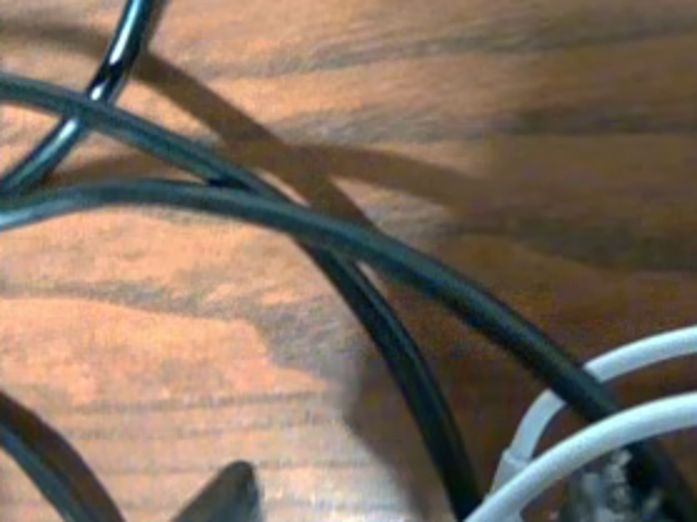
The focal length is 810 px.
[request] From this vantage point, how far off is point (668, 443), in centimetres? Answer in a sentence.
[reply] Looking through the camera, point (668, 443) is about 10.1 cm away.
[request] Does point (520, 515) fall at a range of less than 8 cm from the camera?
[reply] Nope
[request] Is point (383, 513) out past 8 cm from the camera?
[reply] Yep
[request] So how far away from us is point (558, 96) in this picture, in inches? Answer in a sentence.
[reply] From the lens, point (558, 96) is about 4.1 in away.
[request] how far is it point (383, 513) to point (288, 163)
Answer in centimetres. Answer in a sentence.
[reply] Point (383, 513) and point (288, 163) sit about 5.3 cm from each other.
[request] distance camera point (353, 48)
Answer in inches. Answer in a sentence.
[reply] From where the picture was taken, point (353, 48) is about 4.7 in away.
